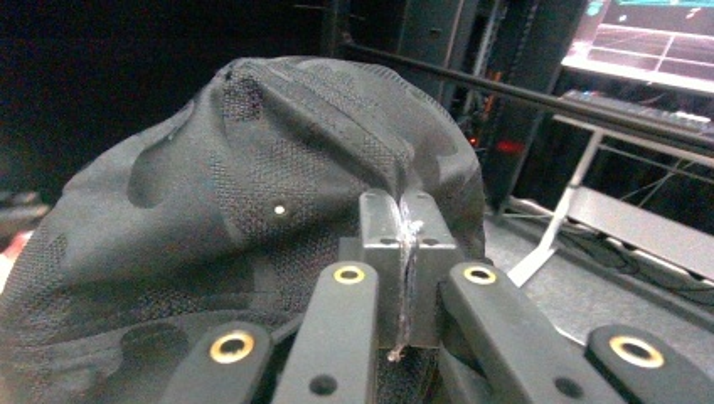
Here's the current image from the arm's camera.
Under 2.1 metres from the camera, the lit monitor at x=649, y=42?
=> yes
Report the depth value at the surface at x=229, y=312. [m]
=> Maybe 0.12 metres.
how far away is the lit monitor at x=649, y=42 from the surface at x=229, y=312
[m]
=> Somewhere around 1.65 metres.
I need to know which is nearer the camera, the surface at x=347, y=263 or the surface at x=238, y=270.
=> That would be the surface at x=347, y=263.
